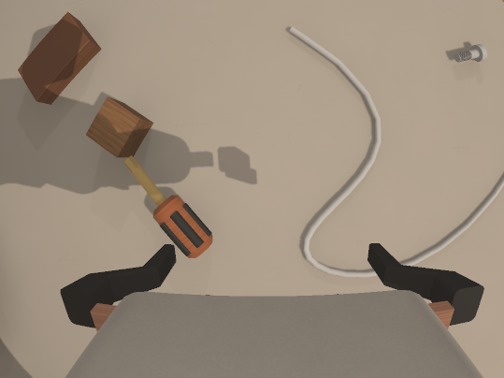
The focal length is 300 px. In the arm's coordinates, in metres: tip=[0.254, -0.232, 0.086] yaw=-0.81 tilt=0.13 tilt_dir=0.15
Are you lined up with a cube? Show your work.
Cube: at (119, 128)
Spot straight below the gripper: (263, 216)
Gap right in the image ≈ -0.091 m
Gap up in the image ≈ 0.063 m
Image right, in the arm's axes = (cos(yaw), sin(yaw)) = (cos(-0.81), sin(-0.81)) = (0.689, -0.724)
Image up, in the arm's axes = (-sin(yaw), cos(yaw)) = (0.724, 0.689)
Move = gap right × image right + gap up × image up = -0.091 × (0.689, -0.724) + 0.063 × (0.724, 0.689) = (-0.017, 0.109) m
Goal = tip + move = (0.254, -0.232) + (-0.017, 0.109) = (0.237, -0.123) m
Length of the move = √((-0.017)² + 0.109²) = 0.110 m
Lined up (within 0.02 m)? 0.110 ≥ 0.02, so no
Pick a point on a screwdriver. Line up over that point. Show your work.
Screwdriver: at (174, 216)
Spot straight below the gripper: (263, 216)
Gap right in the image ≈ -0.057 m
Gap up in the image ≈ 0.006 m
Image right, in the arm's axes = (cos(yaw), sin(yaw)) = (cos(-0.81), sin(-0.81)) = (0.689, -0.724)
Image up, in the arm's axes = (-sin(yaw), cos(yaw)) = (0.724, 0.689)
Move = gap right × image right + gap up × image up = -0.057 × (0.689, -0.724) + 0.006 × (0.724, 0.689) = (-0.035, 0.045) m
Goal = tip + move = (0.254, -0.232) + (-0.035, 0.045) = (0.219, -0.187) m
Length of the move = √((-0.035)² + 0.045²) = 0.057 m
Lined up before moving (within 0.02 m)? 0.057 ≥ 0.02, so no
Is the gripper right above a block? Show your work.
Block: at (58, 59)
Spot straight below the gripper: (263, 216)
Gap right in the image ≈ -0.149 m
Gap up in the image ≈ 0.119 m
Image right, in the arm's axes = (cos(yaw), sin(yaw)) = (cos(-0.81), sin(-0.81)) = (0.689, -0.724)
Image up, in the arm's axes = (-sin(yaw), cos(yaw)) = (0.724, 0.689)
Move = gap right × image right + gap up × image up = -0.149 × (0.689, -0.724) + 0.119 × (0.724, 0.689) = (-0.017, 0.190) m
Goal = tip + move = (0.254, -0.232) + (-0.017, 0.190) = (0.237, -0.042) m
Length of the move = √((-0.017)² + 0.190²) = 0.191 m
Lined up (within 0.02 m)? 0.191 ≥ 0.02, so no
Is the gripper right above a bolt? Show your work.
Bolt: at (474, 53)
Spot straight below the gripper: (263, 216)
Gap right in the image ≈ 0.177 m
Gap up in the image ≈ 0.135 m
Image right, in the arm's axes = (cos(yaw), sin(yaw)) = (cos(-0.81), sin(-0.81)) = (0.689, -0.724)
Image up, in the arm's axes = (-sin(yaw), cos(yaw)) = (0.724, 0.689)
Move = gap right × image right + gap up × image up = 0.177 × (0.689, -0.724) + 0.135 × (0.724, 0.689) = (0.220, -0.035) m
Goal = tip + move = (0.254, -0.232) + (0.220, -0.035) = (0.474, -0.267) m
Length of the move = √(0.220² + (-0.035)²) = 0.223 m
Lined up (within 0.02 m)? 0.223 ≥ 0.02, so no
